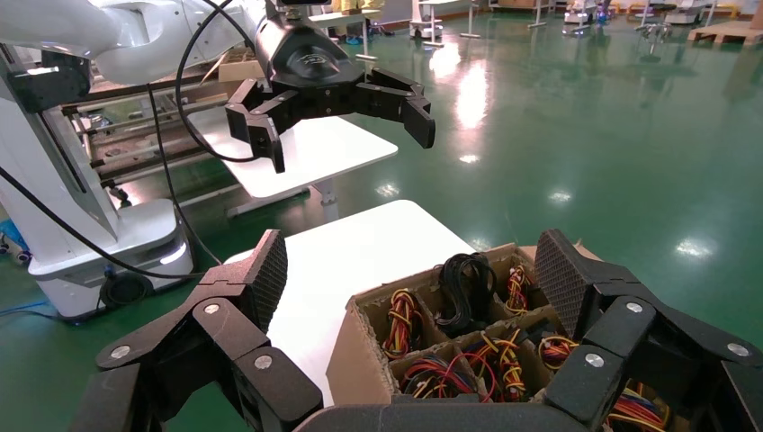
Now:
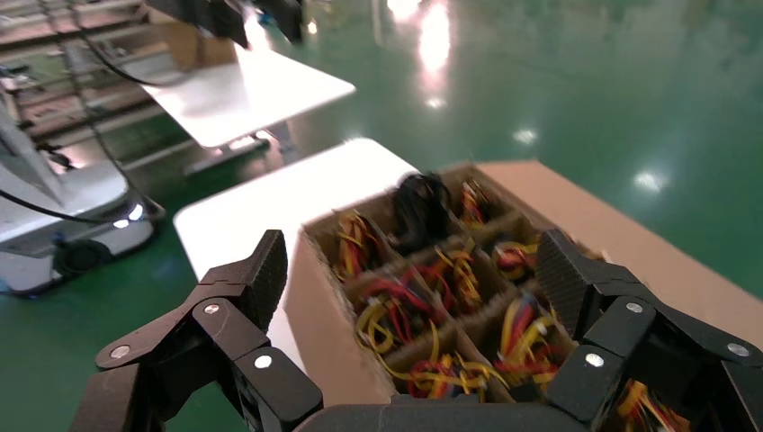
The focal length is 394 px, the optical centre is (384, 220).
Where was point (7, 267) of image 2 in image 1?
[60, 294]
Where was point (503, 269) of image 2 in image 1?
[547, 359]
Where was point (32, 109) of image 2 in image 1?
[104, 148]
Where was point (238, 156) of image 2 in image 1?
[279, 201]
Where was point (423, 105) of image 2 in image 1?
[459, 164]
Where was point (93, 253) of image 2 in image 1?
[137, 286]
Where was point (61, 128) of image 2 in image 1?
[126, 167]
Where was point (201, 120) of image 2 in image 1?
[252, 171]
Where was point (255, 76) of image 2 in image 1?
[304, 131]
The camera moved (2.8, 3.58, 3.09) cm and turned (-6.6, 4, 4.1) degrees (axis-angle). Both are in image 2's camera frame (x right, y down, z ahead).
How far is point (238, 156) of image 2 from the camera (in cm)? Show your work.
Match in image 1: (279, 201)
Lens distortion: small
With the camera's turn undone = (279, 201) rotated by (6.6, -4, -4.1) degrees = (245, 163)
Shift in x = 245 - 238 = 7 px, too small to triangulate
Depth by eye: about 198.8 cm
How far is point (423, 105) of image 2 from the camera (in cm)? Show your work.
Match in image 1: (459, 164)
Lens distortion: small
With the camera's turn undone = (459, 164) rotated by (6.6, -4, -4.1) degrees = (426, 113)
Shift in y = 113 - 105 = 8 px, too small to triangulate
Depth by eye: about 240.5 cm
